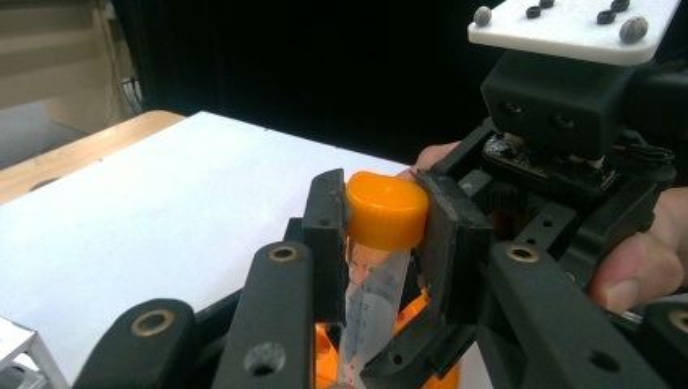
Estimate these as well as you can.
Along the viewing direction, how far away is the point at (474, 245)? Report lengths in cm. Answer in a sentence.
The distance between the lens and the point at (474, 245) is 7.3 centimeters.
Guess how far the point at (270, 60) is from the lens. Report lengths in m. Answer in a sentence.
The range from the camera to the point at (270, 60) is 1.231 meters.
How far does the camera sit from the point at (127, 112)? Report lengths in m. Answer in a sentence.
From the lens, the point at (127, 112) is about 1.698 meters away.
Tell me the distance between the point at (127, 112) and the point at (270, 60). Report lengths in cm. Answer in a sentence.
The real-world distance between the point at (127, 112) and the point at (270, 60) is approximately 92.2 centimeters.
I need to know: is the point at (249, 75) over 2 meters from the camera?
No.
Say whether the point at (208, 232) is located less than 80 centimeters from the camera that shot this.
Yes.
